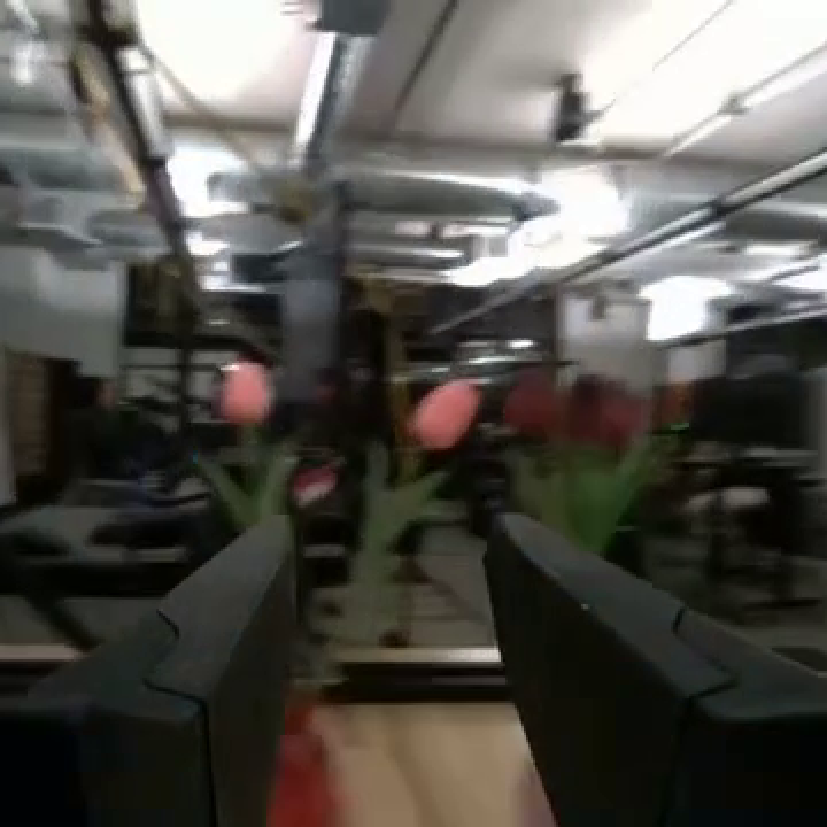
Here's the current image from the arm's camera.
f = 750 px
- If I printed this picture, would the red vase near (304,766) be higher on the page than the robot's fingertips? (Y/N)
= N.
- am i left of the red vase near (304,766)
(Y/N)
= N.
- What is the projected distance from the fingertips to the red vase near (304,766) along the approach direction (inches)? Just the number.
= 11.0
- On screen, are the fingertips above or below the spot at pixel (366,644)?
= Above.
